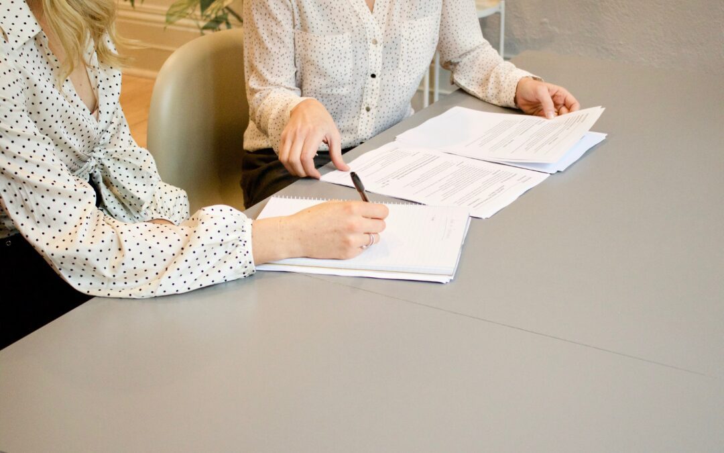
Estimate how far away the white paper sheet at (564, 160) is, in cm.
125.3
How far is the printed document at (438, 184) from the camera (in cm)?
118.1
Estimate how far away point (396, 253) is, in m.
0.952
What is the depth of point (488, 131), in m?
1.344
